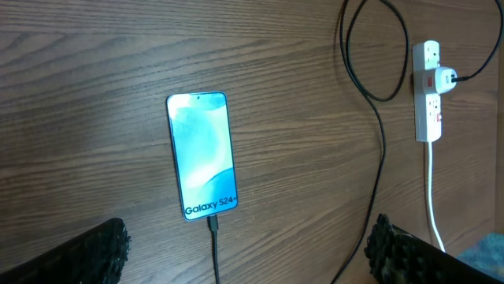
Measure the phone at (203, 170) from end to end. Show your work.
Real span ~ 15.6 cm
Edges: (195, 93), (209, 215)
Apparent span = sqrt((209 - 195)**2 + (215 - 93)**2) = 123 px
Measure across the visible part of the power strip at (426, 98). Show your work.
Real span ~ 20.2 cm
Edges: (425, 42), (428, 141)
Apparent span = sqrt((428 - 425)**2 + (141 - 42)**2) = 99 px
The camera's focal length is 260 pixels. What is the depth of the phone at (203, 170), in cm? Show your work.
Depth = focal length * real span / apparent span = 260 * 15.6 / 123 = 33.0 cm
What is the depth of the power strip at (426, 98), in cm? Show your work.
Depth = focal length * real span / apparent span = 260 * 20.2 / 99 = 53.1 cm
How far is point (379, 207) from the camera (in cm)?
51.3
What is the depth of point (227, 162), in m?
0.341
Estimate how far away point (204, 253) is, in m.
0.345
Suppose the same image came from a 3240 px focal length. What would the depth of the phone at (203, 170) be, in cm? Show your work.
Depth = focal length * real span / apparent span = 3240 * 15.6 / 123 = 410.9 cm
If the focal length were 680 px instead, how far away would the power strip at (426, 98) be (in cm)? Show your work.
Depth = focal length * real span / apparent span = 680 * 20.2 / 99 = 138.7 cm
